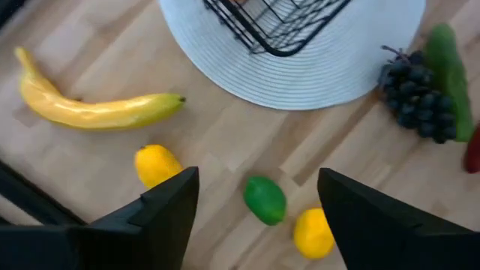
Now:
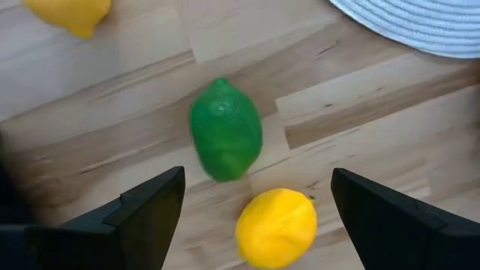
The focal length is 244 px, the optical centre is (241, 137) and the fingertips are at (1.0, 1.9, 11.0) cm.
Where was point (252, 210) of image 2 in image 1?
[298, 228]
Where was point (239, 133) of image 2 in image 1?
[273, 200]
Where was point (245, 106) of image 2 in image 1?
[269, 185]
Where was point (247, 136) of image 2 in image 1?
[277, 200]
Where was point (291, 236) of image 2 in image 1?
[323, 234]
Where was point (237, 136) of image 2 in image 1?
[273, 202]
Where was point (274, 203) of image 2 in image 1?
[307, 220]
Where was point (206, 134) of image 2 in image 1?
[257, 206]
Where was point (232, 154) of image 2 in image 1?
[275, 211]
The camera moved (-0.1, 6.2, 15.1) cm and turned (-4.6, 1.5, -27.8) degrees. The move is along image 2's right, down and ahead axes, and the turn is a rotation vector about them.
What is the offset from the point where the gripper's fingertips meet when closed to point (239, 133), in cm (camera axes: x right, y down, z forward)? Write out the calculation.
In image 1: (273, 200)
Lens distortion: small
Corrected for the turn = (273, 200) rotated by (4.6, -1.5, 27.8) degrees = (238, 186)
Shift in y = 186 - 133 = 53 px
Pixels from centre = 186 - 137 = 49 px
Depth = (focal length * move down - pixels from centre * move ahead) / shift = (244 * 6.2 - 49 * 15.1) / 53 = (1512.8 - 739.9) / 53 = 772.9 / 53 = 14.6 cm
Right of the camera = (x - centre x) * depth / focal length = (239 - 241) * 14.6 / 244 = -0.1 cm
Down from the camera = (y - centre y) * depth / focal length = (133 - 137) * 14.6 / 244 = -0.2 cm
Offset = (right, down, depth) - fingertips = (-0.1, -0.2, 14.6) - (1.0, 1.9, 11.0) = (-1.1, -2.1, 3.6) cm
Between the fingers? no
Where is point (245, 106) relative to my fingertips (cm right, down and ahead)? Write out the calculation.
In image 1: (269, 185)
Lens distortion: small
Corrected for the turn = (269, 185) rotated by (4.6, -1.5, 27.8) degrees = (242, 171)
Shift in y = 171 - 106 = 65 px
Pixels from centre = 171 - 137 = 34 px
Depth = (focal length * move down - pixels from centre * move ahead) / shift = (244 * 6.2 - 34 * 15.1) / 65 = (1512.8 - 513.4) / 65 = 999.4 / 65 = 15.4 cm
Right of the camera = (x - centre x) * depth / focal length = (245 - 241) * 15.4 / 244 = 0.3 cm
Down from the camera = (y - centre y) * depth / focal length = (106 - 137) * 15.4 / 244 = -2.0 cm
Offset = (right, down, depth) - fingertips = (0.3, -2.0, 15.4) - (1.0, 1.9, 11.0) = (-0.7, -3.9, 4.4) cm
Between the fingers? no
